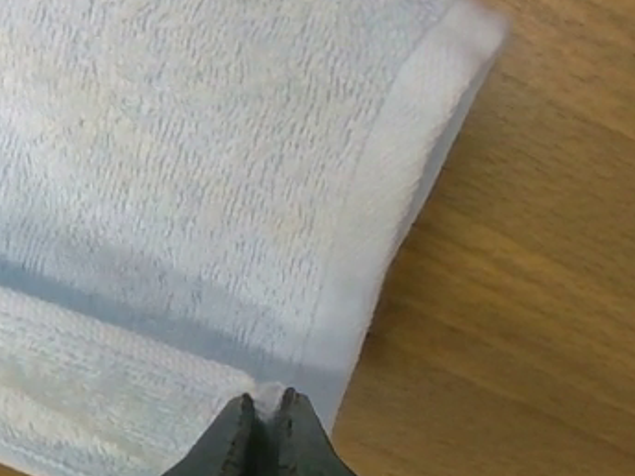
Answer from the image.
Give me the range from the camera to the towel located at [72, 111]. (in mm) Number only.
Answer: 165
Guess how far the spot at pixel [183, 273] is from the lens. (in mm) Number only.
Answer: 171
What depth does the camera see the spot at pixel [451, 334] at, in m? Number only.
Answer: 0.179
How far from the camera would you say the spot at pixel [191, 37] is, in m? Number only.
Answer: 0.159
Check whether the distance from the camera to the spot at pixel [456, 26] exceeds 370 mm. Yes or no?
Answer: No.
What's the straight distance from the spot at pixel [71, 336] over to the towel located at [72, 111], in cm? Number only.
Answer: 5.4
